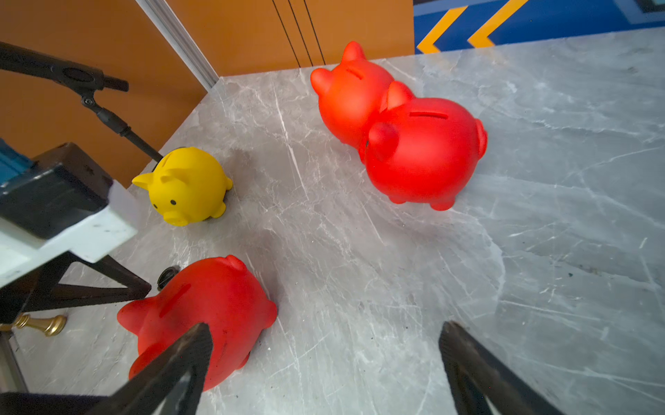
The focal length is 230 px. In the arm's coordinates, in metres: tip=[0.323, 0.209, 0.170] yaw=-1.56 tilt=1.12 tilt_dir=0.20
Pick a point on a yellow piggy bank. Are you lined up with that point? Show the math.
Yellow piggy bank: pixel (187, 185)
Where the gripper would land if it went straight down: (385, 361)
Error right in the picture ≈ -0.236 m
Error up in the picture ≈ 0.192 m
Picture right, in the arm's axes = (cos(yaw), sin(yaw)) = (cos(-1.56), sin(-1.56)) = (0.011, -1.000)
Picture up, in the arm's axes = (-sin(yaw), cos(yaw)) = (1.000, 0.011)
Move = error right × picture right + error up × picture up = -0.236 × (0.011, -1.000) + 0.192 × (1.000, 0.011) = (0.189, 0.238) m
Target = tip + move = (0.323, 0.209) + (0.189, 0.238) = (0.512, 0.447) m
Distance to move = √(0.189² + 0.238²) = 0.304 m
Lined up (within 0.02 m)? 0.304 ≥ 0.02, so no
